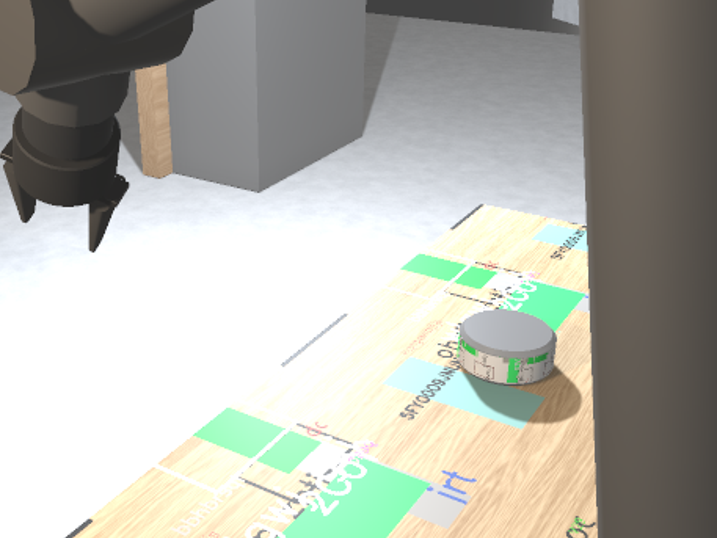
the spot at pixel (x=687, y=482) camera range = 34.3cm
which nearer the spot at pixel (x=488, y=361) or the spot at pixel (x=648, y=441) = the spot at pixel (x=648, y=441)
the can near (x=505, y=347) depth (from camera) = 85.1cm
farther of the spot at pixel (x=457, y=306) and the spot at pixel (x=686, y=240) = the spot at pixel (x=457, y=306)
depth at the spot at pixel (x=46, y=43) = 48.3cm
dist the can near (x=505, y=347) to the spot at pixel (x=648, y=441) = 50.6cm
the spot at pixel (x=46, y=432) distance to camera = 186.5cm
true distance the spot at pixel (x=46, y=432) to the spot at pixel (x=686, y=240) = 174.0cm
